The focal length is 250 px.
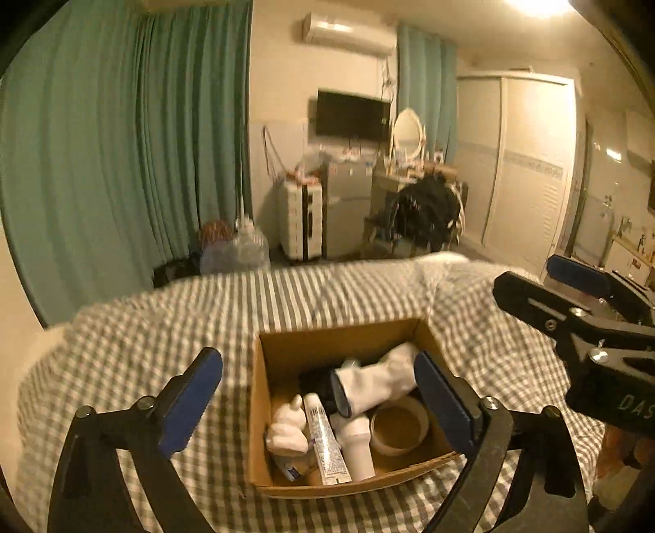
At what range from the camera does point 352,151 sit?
208.7 cm

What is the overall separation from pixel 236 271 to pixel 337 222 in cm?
87.8

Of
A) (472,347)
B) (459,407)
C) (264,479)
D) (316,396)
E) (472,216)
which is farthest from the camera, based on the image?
(472,216)

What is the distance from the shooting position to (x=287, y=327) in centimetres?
39.8

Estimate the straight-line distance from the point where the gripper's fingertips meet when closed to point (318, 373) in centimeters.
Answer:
22.5

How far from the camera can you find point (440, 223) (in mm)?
1280

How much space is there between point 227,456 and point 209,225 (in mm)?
2101

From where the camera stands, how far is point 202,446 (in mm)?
246

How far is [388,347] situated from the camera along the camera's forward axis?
1.112ft

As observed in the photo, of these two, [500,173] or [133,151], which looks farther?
[500,173]

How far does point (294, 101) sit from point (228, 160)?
2.492ft

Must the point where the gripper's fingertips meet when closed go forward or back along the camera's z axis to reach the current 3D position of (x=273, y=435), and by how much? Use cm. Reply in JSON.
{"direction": "forward", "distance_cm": 9.5}

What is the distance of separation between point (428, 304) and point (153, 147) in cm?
217.6

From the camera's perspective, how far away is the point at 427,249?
1419 mm

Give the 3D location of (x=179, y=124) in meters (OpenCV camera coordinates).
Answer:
(-1.131, -1.280, 1.543)

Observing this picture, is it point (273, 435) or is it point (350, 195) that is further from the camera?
point (350, 195)

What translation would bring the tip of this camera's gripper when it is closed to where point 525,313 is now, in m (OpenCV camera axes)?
(0.098, -0.020, -0.042)

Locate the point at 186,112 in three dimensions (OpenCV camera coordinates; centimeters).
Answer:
(-106.9, -136.3, 150.5)

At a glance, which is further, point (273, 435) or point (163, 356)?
point (163, 356)

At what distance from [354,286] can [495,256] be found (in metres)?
2.48

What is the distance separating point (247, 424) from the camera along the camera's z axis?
28.7 centimetres

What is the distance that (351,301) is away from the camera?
0.45 m

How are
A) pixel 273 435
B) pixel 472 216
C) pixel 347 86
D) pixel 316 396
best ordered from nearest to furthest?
pixel 273 435
pixel 316 396
pixel 347 86
pixel 472 216

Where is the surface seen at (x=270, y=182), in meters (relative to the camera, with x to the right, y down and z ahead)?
(-0.408, -0.843, 2.018)

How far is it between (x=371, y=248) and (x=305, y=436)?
1679 mm

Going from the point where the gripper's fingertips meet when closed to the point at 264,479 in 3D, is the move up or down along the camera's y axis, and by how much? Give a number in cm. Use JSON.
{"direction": "down", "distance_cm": 16.2}

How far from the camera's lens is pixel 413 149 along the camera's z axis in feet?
7.13
